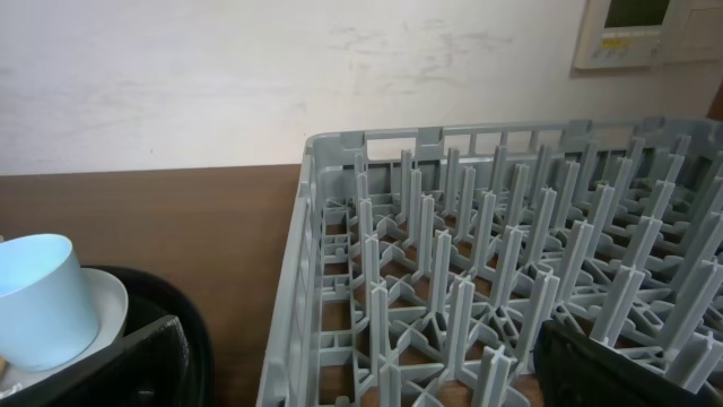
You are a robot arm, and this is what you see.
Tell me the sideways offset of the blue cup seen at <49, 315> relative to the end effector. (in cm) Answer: For the blue cup seen at <49, 315>: 21.7 cm to the left.
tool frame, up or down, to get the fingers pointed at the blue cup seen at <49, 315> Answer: In the tool frame, pointing straight at the blue cup seen at <49, 315> requires the gripper to move down.
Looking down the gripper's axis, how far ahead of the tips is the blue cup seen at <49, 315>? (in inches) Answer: About 4.9 in, forward only.
